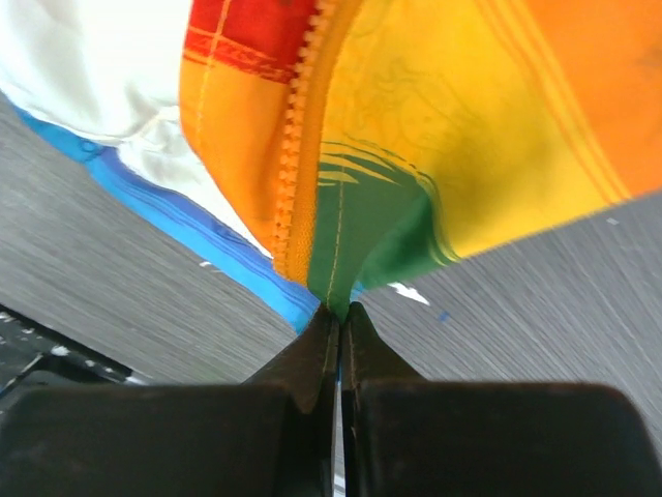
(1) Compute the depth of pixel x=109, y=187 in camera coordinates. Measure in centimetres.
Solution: 17.0 centimetres
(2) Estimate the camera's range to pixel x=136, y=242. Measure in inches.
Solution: 7.6 inches
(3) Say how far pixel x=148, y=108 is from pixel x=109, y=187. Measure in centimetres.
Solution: 5.5 centimetres
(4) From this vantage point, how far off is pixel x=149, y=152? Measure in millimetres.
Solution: 147 millimetres
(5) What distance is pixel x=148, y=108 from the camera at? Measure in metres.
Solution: 0.129 metres
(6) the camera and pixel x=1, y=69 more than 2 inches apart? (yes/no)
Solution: Yes
